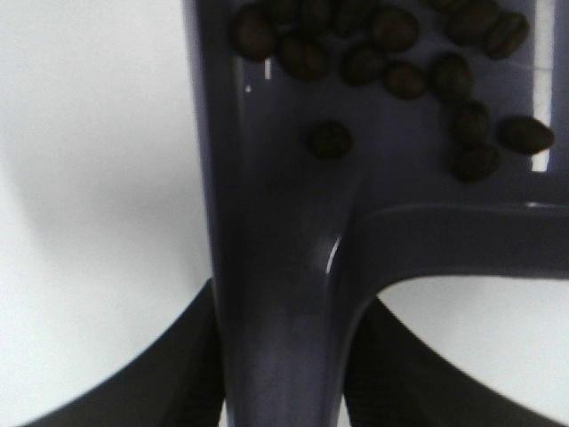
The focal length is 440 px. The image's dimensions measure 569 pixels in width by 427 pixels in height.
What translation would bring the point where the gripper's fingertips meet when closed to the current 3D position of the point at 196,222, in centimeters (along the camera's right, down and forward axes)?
(-2.4, -2.4, 0.2)

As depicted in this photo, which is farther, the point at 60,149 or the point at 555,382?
the point at 555,382

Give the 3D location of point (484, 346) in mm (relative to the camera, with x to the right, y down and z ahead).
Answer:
(65, 49, 142)

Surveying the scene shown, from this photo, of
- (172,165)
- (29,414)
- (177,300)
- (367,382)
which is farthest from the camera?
(29,414)

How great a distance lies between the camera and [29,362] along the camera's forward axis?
6.41 inches

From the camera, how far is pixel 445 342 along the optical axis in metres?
0.14

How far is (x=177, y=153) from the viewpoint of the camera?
11.3 centimetres

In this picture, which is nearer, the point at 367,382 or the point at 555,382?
the point at 367,382

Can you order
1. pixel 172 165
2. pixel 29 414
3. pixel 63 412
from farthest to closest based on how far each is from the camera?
1. pixel 29 414
2. pixel 172 165
3. pixel 63 412

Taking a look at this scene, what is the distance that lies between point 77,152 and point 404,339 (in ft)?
0.30

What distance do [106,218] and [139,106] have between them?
0.04 meters

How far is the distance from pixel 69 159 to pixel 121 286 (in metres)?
0.04

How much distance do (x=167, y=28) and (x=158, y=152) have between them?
0.03m

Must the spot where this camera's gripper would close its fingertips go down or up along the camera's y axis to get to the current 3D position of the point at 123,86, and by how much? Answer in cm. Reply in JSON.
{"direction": "up", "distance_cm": 5.7}

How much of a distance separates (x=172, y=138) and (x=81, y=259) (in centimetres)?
5.3

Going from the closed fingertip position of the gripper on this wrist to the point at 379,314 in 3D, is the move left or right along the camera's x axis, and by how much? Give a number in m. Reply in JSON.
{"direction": "right", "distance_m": 0.021}

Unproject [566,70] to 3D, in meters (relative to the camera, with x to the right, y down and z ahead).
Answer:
(0.066, -0.029, 0.103)

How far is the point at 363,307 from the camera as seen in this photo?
9.8 centimetres

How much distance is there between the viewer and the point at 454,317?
136 mm

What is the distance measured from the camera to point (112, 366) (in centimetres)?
16.1

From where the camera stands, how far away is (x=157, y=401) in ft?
0.21

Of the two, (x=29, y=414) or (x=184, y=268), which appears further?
(x=29, y=414)

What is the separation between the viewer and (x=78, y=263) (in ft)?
0.45

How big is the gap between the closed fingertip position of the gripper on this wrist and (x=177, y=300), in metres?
0.04

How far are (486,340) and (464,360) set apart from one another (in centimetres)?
1.1

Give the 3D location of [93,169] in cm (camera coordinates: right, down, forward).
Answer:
(-5.1, -0.7, 11.8)

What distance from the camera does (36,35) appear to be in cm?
10.1
